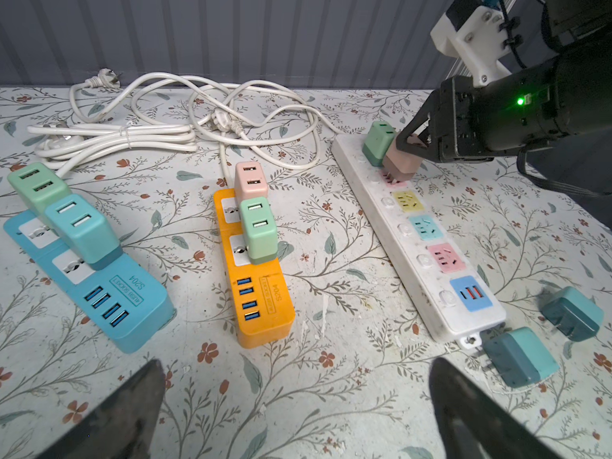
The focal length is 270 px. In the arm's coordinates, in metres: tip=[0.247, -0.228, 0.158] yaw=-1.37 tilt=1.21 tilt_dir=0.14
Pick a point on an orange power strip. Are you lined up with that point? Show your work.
Orange power strip: pixel (265, 313)
Spot straight below the gripper: (260, 433)
Error right in the image ≈ -0.004 m
Error up in the image ≈ 0.073 m
Image right, in the arm's axes = (cos(yaw), sin(yaw)) = (cos(-1.37), sin(-1.37)) = (0.199, -0.980)
Image up, in the arm's axes = (-sin(yaw), cos(yaw)) = (0.980, 0.199)
Move = error right * image right + error up * image up = -0.004 * (0.199, -0.980) + 0.073 * (0.980, 0.199) = (0.071, 0.018) m
Goal = tip + move = (0.247, -0.228) + (0.071, 0.018) = (0.318, -0.210) m
Distance to move = sqrt(0.071^2 + 0.018^2) = 0.073 m
Lined up (within 0.02 m)? 0.073 >= 0.02, so no
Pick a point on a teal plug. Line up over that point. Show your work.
Teal plug: pixel (257, 219)
Spot straight below the gripper: (260, 433)
Error right in the image ≈ -0.020 m
Error up in the image ≈ 0.130 m
Image right, in the arm's axes = (cos(yaw), sin(yaw)) = (cos(-1.37), sin(-1.37)) = (0.199, -0.980)
Image up, in the arm's axes = (-sin(yaw), cos(yaw)) = (0.980, 0.199)
Move = error right * image right + error up * image up = -0.020 * (0.199, -0.980) + 0.130 * (0.980, 0.199) = (0.123, 0.045) m
Goal = tip + move = (0.247, -0.228) + (0.123, 0.045) = (0.370, -0.183) m
Distance to move = sqrt(0.123^2 + 0.045^2) = 0.131 m
Lined up already (within 0.02 m)? 0.131 >= 0.02, so no
